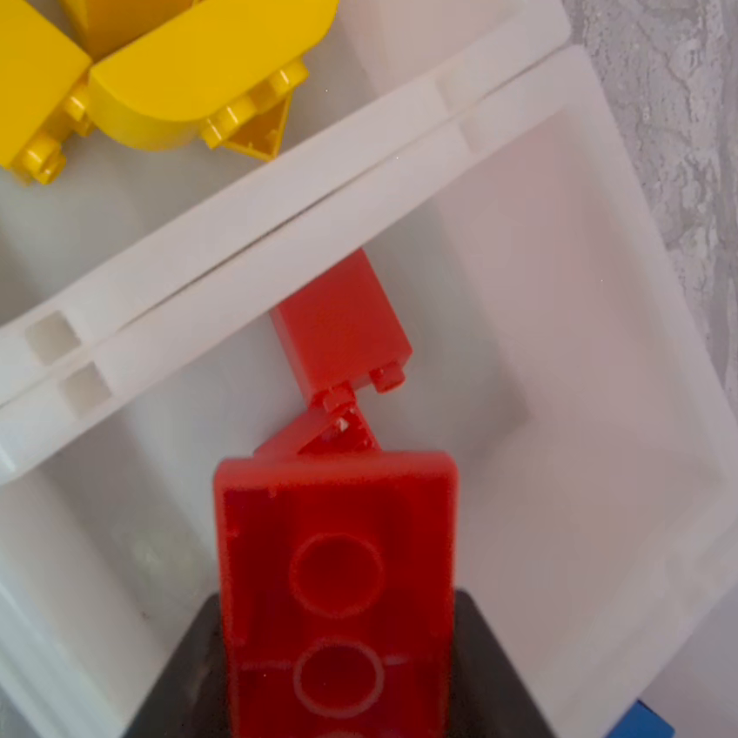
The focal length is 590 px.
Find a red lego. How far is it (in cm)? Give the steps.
Position in the image: (333, 526)
Endpoints: (224, 638), (451, 638)
Size in pixels = 451 - 224 = 227 px
Real size: about 3.0 cm
Depth = focal length * real size / size in pixels = 590 * 3.0 / 227 = 7.8 cm
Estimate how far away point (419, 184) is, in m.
0.118
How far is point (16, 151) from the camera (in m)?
0.135
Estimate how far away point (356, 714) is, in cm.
8.0
